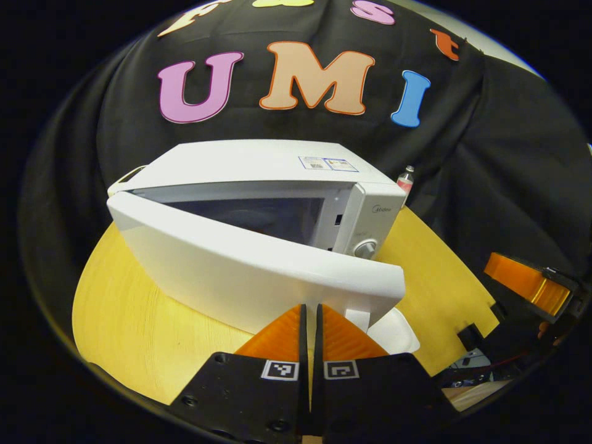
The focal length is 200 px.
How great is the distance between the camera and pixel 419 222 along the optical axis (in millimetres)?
606

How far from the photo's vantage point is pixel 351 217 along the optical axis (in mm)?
276

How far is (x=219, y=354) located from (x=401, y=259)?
488 millimetres

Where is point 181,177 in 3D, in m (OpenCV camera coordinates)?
(-0.153, -0.067, 0.225)

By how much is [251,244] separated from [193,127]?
25.14 inches

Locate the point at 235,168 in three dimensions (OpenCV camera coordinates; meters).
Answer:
(-0.085, -0.084, 0.256)

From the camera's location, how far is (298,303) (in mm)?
145

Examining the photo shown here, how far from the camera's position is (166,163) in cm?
26.2

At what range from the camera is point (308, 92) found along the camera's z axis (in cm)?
48.8

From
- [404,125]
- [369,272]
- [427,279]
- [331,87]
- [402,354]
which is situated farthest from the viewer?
[404,125]

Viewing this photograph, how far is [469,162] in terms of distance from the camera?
0.575 m

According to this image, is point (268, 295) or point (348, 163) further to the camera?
point (348, 163)

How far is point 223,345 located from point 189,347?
6.1cm

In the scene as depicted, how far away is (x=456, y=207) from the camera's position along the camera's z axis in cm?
71.9

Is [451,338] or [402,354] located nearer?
[402,354]

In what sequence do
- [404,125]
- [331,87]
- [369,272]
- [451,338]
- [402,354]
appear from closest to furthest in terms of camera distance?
[402,354] → [369,272] → [451,338] → [331,87] → [404,125]

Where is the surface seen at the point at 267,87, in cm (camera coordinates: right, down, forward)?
(-9.8, -47.0, 47.3)

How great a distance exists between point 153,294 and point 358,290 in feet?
1.247

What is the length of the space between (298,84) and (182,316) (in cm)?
71.8

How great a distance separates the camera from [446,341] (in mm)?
244

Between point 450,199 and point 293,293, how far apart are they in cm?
99.2

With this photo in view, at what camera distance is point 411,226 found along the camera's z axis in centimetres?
58.1

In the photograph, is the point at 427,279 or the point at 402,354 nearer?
the point at 402,354
